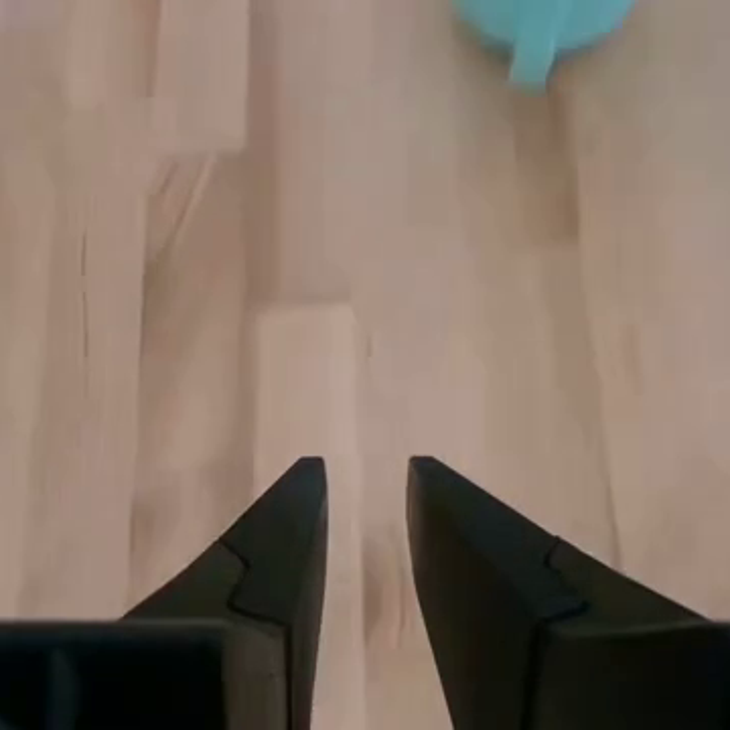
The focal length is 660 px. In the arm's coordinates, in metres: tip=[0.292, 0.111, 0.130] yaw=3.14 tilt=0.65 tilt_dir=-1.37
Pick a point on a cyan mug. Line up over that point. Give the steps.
Cyan mug: pixel (536, 29)
Spot straight below the gripper: (402, 523)
Error right in the image ≈ 0.065 m
Error up in the image ≈ 0.203 m
Image right, in the arm's axes = (cos(yaw), sin(yaw)) = (cos(3.14), sin(3.14)) = (-1.000, 0.002)
Image up, in the arm's axes = (-sin(yaw), cos(yaw)) = (-0.002, -1.000)
Move = error right * image right + error up * image up = 0.065 * (-1.000, 0.002) + 0.203 * (-0.002, -1.000) = (-0.065, -0.203) m
New position = tip + move = (0.292, 0.111) + (-0.065, -0.203) = (0.227, -0.092) m
Length of the move = sqrt((-0.065)^2 + (-0.203)^2) = 0.213 m
Lined up to begin with (within 0.02 m)? 0.213 >= 0.02, so no
